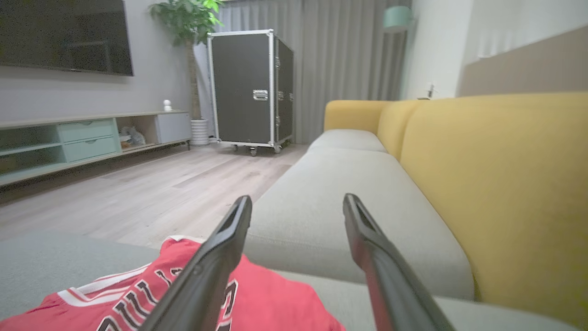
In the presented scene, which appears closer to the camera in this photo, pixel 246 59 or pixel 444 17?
pixel 444 17

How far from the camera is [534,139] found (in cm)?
39.2

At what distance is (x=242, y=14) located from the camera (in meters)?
3.212

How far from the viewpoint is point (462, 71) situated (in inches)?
53.01

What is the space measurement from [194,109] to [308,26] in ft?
6.319

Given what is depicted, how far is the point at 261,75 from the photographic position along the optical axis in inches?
92.24

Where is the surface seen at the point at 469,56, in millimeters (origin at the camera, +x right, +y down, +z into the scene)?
(1041, -763, 1308)

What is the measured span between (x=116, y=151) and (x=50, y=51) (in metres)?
0.856

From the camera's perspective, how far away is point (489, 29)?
4.055 feet

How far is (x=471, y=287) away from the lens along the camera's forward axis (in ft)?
1.523

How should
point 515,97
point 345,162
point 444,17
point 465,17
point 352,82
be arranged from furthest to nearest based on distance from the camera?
1. point 352,82
2. point 444,17
3. point 465,17
4. point 345,162
5. point 515,97

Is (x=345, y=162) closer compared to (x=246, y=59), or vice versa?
(x=345, y=162)

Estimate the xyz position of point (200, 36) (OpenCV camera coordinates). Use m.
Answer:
(-1.135, -1.794, 2.698)

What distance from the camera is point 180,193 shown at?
5.236 feet

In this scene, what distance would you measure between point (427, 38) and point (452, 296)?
2.391 m

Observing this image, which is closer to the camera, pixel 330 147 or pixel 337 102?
pixel 330 147

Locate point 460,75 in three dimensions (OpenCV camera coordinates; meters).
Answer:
(1.016, -0.670, 1.358)

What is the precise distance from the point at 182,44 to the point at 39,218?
272.4 cm

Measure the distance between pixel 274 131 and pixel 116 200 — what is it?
61.83 inches

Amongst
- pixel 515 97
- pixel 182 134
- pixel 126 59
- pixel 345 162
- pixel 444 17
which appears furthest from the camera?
pixel 182 134

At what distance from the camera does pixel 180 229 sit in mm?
1166

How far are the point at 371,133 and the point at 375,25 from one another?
5.570 ft

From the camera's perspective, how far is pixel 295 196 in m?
0.684
